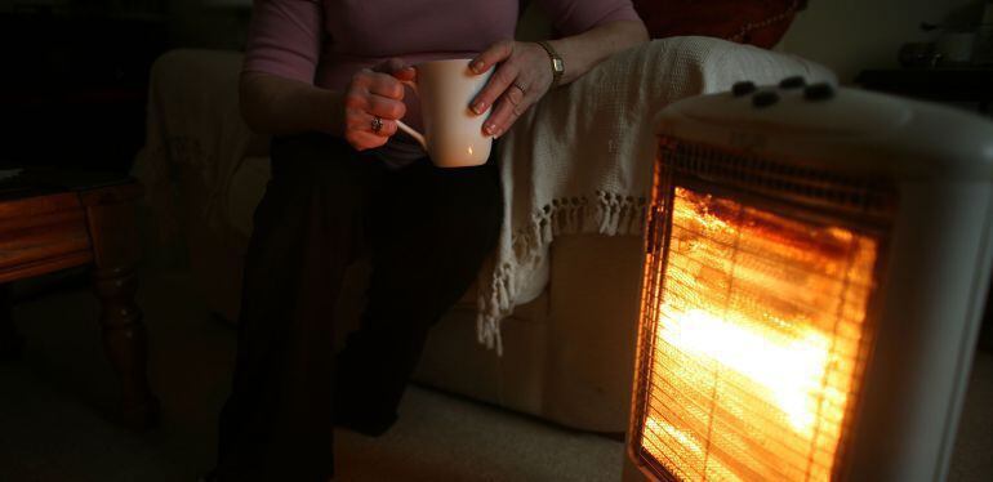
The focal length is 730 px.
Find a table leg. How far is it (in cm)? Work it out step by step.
Position in the image: (120, 298)
Edges: (107, 190), (138, 429)
Size in pixels = √((138 − 107)² + (429 − 190)²) = 241 px
Actual size ≈ 32.8 cm
Depth = focal length × actual size / size in pixels = 730 × 32.8 / 241 = 99.4 cm
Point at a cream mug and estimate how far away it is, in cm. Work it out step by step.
Position in the image: (450, 114)
Edges: (441, 61), (459, 166)
Size in pixels = √((459 − 441)² + (166 − 61)²) = 107 px
Actual size ≈ 10.8 cm
Depth = focal length × actual size / size in pixels = 730 × 10.8 / 107 = 73.7 cm
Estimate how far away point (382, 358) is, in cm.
99.8
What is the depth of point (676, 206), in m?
0.658
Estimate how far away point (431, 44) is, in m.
1.008
